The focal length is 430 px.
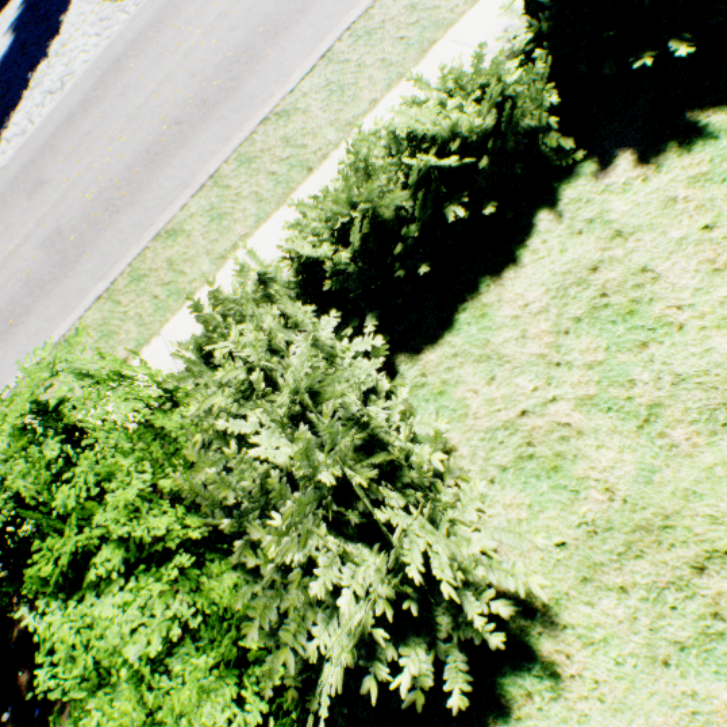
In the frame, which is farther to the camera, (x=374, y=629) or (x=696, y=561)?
(x=696, y=561)

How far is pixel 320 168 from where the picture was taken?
624 centimetres

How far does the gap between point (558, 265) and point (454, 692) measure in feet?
12.1

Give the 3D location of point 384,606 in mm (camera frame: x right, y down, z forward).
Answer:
(128, 1567, 2747)

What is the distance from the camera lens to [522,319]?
428 centimetres

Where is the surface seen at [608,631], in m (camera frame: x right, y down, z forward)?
(1.76, 1.94, 3.15)

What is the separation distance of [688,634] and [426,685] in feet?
5.95

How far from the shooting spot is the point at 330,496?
3.18 metres

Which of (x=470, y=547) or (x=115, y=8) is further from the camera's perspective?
(x=115, y=8)

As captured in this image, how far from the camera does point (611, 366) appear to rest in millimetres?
3803

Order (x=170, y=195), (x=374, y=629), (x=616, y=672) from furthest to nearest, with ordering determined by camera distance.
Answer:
(x=170, y=195) → (x=616, y=672) → (x=374, y=629)

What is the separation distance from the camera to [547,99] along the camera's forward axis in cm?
442

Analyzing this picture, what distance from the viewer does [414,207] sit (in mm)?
4515

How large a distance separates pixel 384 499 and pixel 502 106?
3.96m

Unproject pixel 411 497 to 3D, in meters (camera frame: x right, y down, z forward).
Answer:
(0.36, 1.05, 3.34)

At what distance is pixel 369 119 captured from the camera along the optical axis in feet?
20.3

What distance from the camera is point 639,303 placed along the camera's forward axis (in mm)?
3906

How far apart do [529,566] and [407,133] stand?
4202mm

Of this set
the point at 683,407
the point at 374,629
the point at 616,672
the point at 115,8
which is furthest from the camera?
the point at 115,8

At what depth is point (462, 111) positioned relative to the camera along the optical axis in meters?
4.48

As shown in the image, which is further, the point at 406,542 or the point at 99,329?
the point at 99,329

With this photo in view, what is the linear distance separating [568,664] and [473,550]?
109 cm

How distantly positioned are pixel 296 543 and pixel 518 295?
10.2 ft
